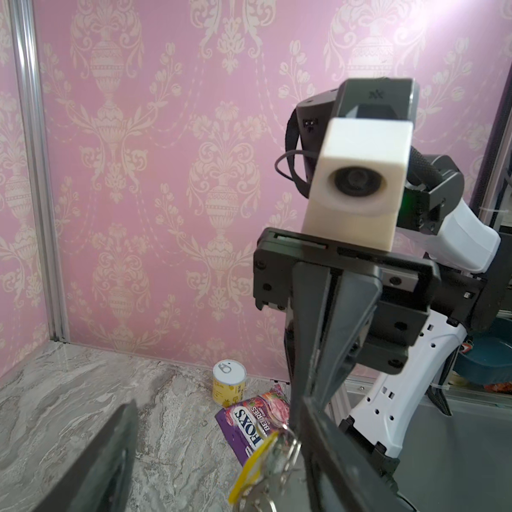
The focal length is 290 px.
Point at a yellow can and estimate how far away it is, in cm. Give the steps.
Location: (229, 372)
Opposite edges: (212, 382), (244, 384)
Apparent size = √((244 − 212)² + (384 − 382)²) = 32 px
True size ≈ 6.8 cm
Depth = focal length × true size / apparent size = 290 × 6.8 / 32 = 61.6 cm
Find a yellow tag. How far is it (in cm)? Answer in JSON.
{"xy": [252, 468], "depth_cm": 12.1}
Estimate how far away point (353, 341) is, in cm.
13.7
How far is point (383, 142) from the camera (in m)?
0.107
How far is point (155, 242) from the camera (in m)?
0.748
